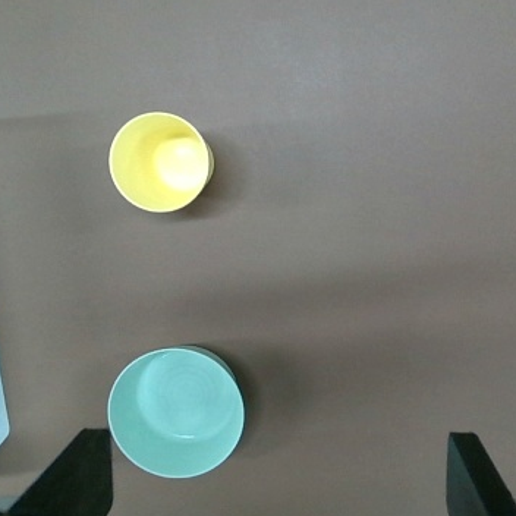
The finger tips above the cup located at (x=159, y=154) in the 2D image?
No.

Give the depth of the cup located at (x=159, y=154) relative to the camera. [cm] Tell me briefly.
The cup located at (x=159, y=154) sits about 51.6 centimeters away.

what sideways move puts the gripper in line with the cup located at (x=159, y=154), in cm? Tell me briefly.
Best guess: 13.5 centimeters to the left.

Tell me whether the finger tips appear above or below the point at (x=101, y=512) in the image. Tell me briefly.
In the image, the finger tips are above the point at (x=101, y=512).

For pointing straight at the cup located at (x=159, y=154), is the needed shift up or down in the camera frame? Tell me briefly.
It has to go up to point at the cup located at (x=159, y=154).

